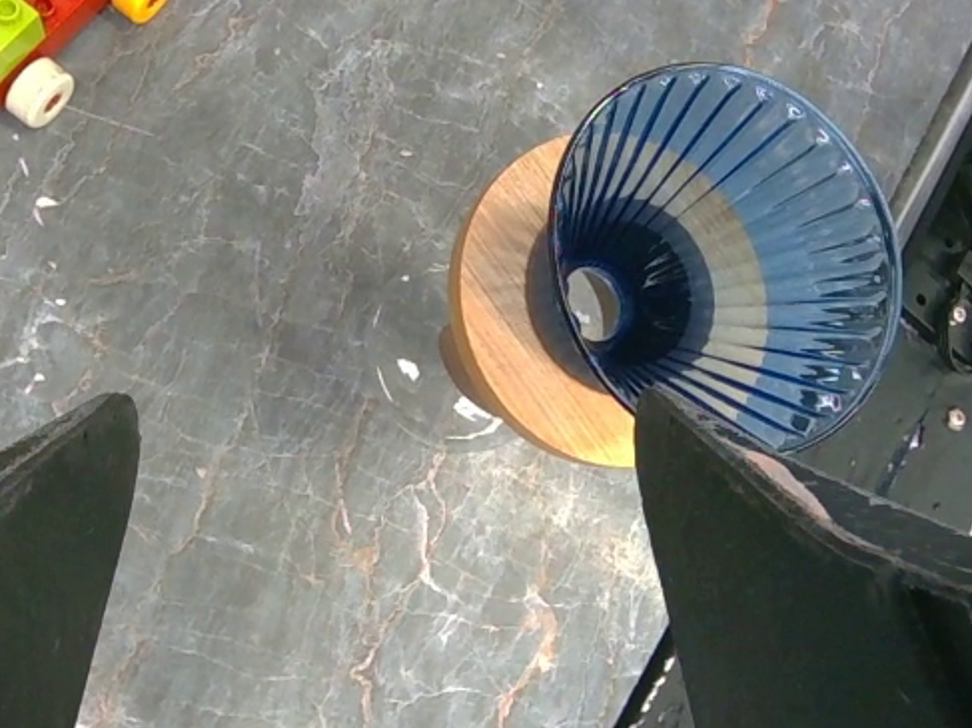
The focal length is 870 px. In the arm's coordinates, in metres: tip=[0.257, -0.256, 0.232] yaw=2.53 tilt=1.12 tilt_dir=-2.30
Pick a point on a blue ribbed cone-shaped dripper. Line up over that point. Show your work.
Blue ribbed cone-shaped dripper: pixel (723, 234)
Spot straight below the gripper: (266, 461)
Error right in the picture ≈ 0.115 m
Error up in the picture ≈ 0.059 m
Picture right, in the arm's axes = (cos(yaw), sin(yaw)) = (cos(2.53), sin(2.53)) = (-0.819, 0.574)
Picture up, in the arm's axes = (-sin(yaw), cos(yaw)) = (-0.574, -0.819)
Move = error right · picture right + error up · picture up = 0.115 · (-0.819, 0.574) + 0.059 · (-0.574, -0.819) = (-0.128, 0.018) m
Goal = tip + move = (0.257, -0.256) + (-0.128, 0.018) = (0.129, -0.238) m
Length of the move = √((-0.128)² + 0.018²) = 0.129 m
Lined up before the move (within 0.02 m)? 0.129 ≥ 0.02, so no
